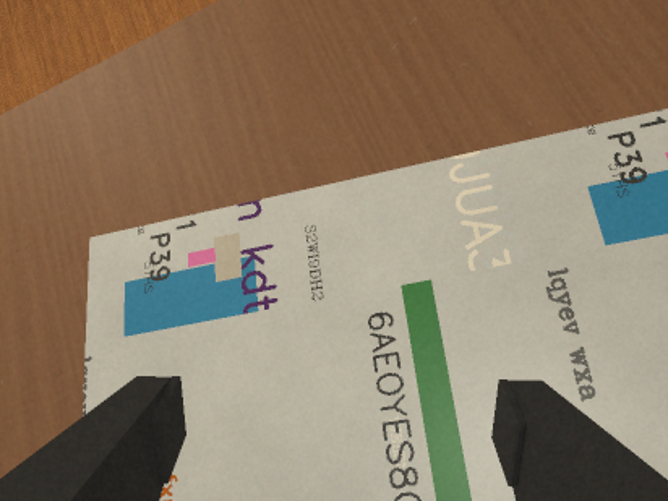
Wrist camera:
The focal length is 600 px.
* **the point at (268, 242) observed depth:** 8 inches
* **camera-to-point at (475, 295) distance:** 7 inches
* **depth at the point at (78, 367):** 9 inches
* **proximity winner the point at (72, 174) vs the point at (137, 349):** the point at (137, 349)
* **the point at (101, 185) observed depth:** 10 inches
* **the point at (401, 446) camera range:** 7 inches
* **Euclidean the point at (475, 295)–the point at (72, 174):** 7 inches
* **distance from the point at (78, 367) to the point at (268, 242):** 3 inches
